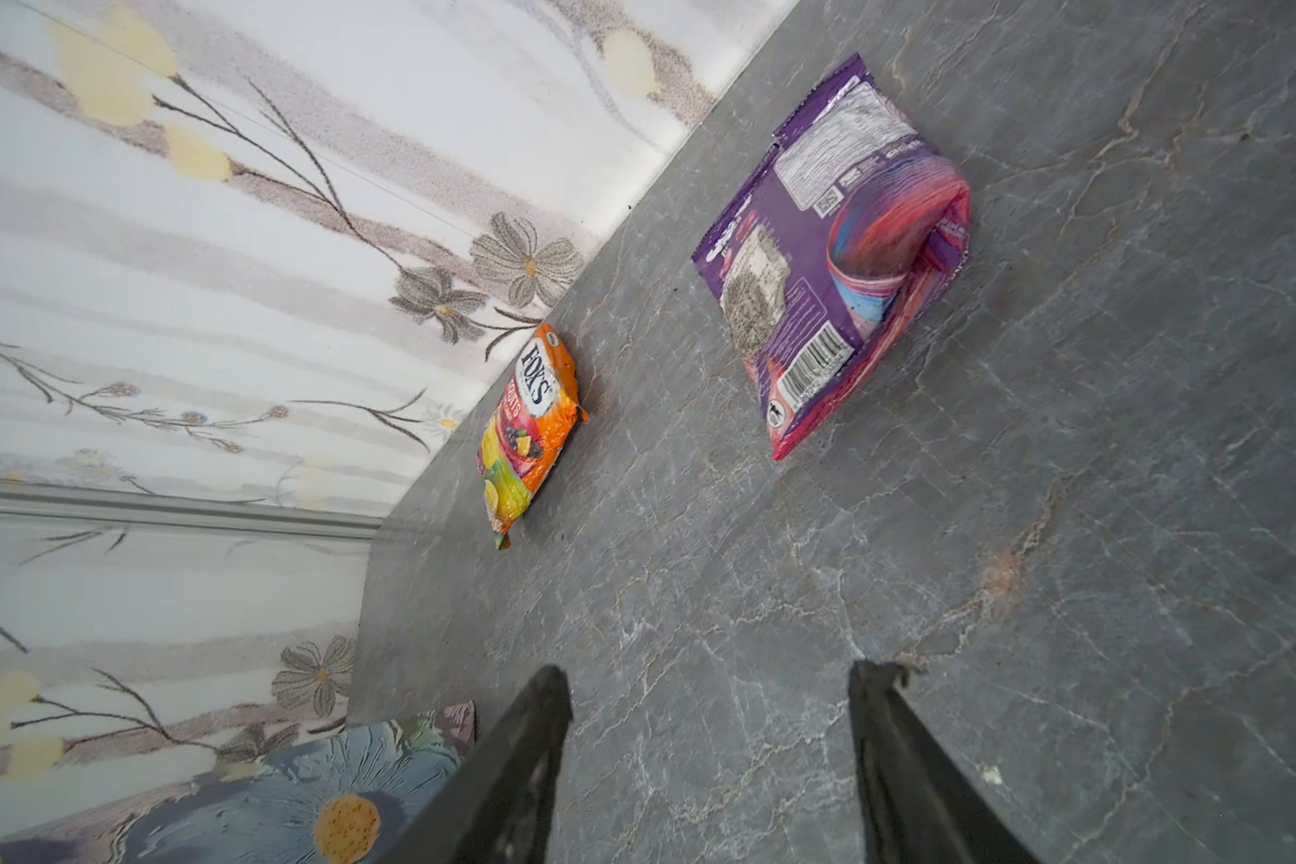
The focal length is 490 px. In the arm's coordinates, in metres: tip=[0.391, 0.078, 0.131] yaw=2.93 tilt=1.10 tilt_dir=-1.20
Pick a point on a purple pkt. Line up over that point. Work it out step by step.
Purple pkt: at (831, 253)
Going straight down, the gripper lands at: (951, 667)
Offset right in the image ≈ -0.006 m
Offset up in the image ≈ 0.148 m
Image right, in the arm's axes = (cos(yaw), sin(yaw)) = (cos(2.93), sin(2.93)) = (-0.978, 0.210)
Image up, in the arm's axes = (-sin(yaw), cos(yaw)) = (-0.210, -0.978)
Move = offset right × image right + offset up × image up = -0.006 × (-0.978, 0.210) + 0.148 × (-0.210, -0.978) = (-0.025, -0.146) m
Goal = tip + move = (0.391, 0.078) + (-0.025, -0.146) = (0.366, -0.068) m
Length of the move = √((-0.025)² + (-0.146)²) = 0.148 m
Lined up before moving (within 0.02 m)? 0.148 ≥ 0.02, so no
